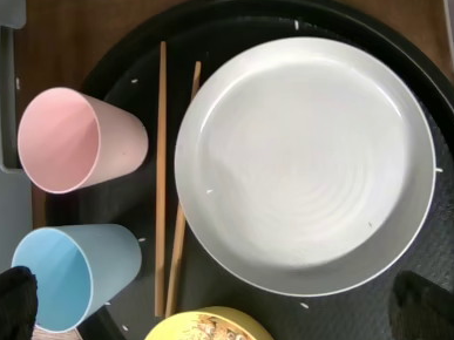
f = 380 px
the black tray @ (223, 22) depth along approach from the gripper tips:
262 millimeters
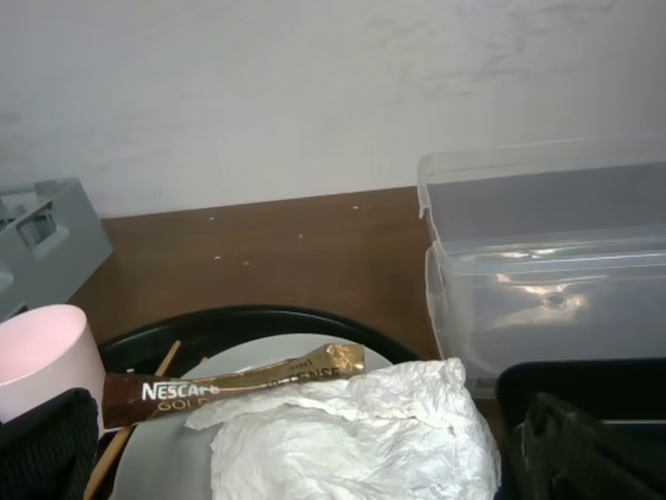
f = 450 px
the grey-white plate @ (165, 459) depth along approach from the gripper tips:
134 millimeters
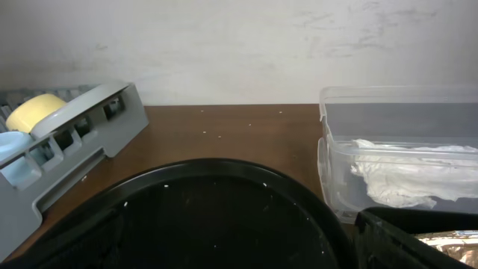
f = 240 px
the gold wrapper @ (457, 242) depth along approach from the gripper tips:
92 millimeters
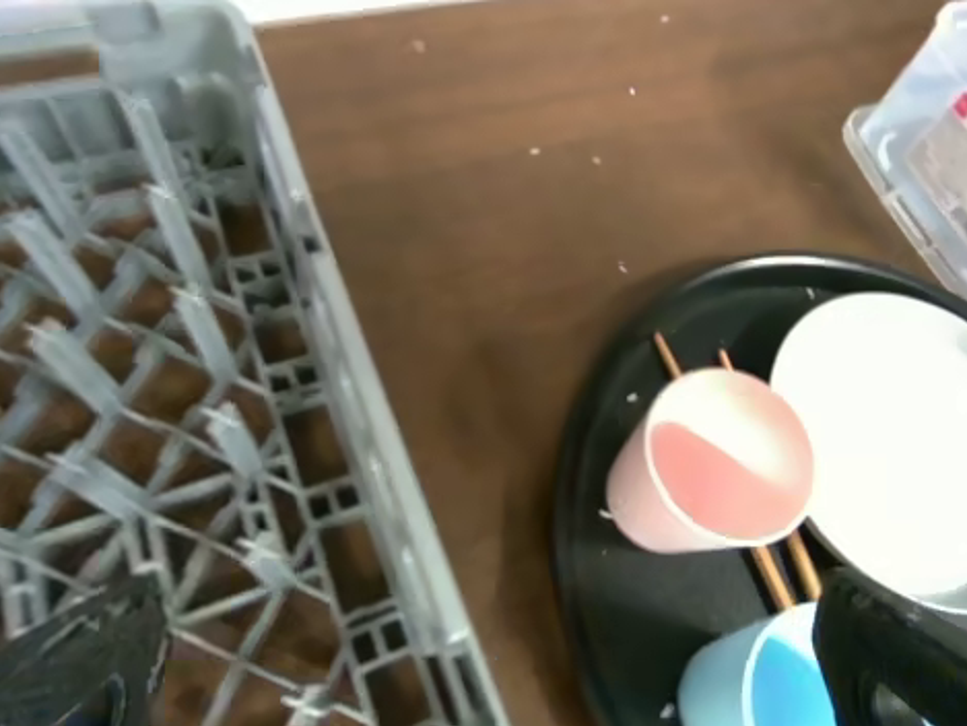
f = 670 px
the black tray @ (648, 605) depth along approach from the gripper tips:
178 millimeters
